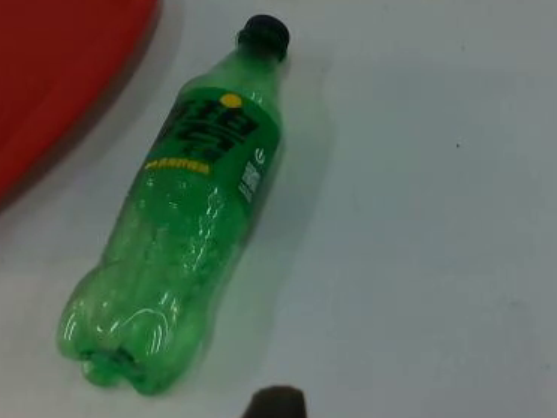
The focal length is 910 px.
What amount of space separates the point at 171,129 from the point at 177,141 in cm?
1.4

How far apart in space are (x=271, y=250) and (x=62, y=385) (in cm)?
12.3

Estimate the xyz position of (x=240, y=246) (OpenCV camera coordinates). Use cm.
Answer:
(-2.0, 2.0, 49.0)

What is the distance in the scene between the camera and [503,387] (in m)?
0.42

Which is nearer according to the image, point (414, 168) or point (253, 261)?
point (253, 261)

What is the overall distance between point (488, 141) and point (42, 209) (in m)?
0.26

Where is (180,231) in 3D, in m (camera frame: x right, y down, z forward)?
(-0.046, 0.011, 0.433)

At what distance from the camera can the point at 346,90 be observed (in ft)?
1.84

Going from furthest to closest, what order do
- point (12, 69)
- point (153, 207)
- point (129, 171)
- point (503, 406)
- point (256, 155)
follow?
point (12, 69) → point (129, 171) → point (256, 155) → point (153, 207) → point (503, 406)

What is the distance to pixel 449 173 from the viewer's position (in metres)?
0.51

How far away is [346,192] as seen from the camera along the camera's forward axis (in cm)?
50.8

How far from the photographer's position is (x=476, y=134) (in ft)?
1.73

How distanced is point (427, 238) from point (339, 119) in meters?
0.10

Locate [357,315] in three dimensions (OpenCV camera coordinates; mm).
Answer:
(39, 53, 455)

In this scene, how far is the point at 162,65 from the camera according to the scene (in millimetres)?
593

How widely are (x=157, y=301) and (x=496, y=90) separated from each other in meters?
0.26

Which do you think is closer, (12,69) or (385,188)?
(385,188)

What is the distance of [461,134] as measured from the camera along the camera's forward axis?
52.9 cm

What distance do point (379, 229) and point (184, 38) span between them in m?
0.21

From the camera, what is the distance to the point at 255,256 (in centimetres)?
48.6

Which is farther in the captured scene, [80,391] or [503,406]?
[80,391]

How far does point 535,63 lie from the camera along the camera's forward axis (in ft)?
1.84

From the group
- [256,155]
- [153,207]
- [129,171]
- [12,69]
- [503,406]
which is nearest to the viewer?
[503,406]
